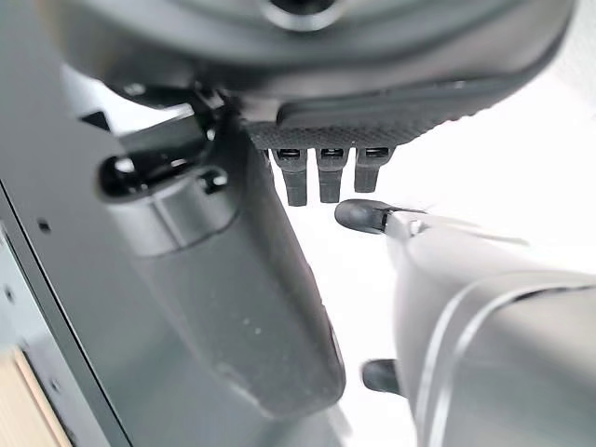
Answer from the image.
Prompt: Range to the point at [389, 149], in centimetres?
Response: 9.6 centimetres

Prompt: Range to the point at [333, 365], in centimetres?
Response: 9.4 centimetres

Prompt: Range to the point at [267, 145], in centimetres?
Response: 8.9 centimetres

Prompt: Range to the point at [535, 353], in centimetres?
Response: 6.3 centimetres

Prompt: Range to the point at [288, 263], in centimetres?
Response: 7.4 centimetres

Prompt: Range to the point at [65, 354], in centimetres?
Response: 25.8 centimetres

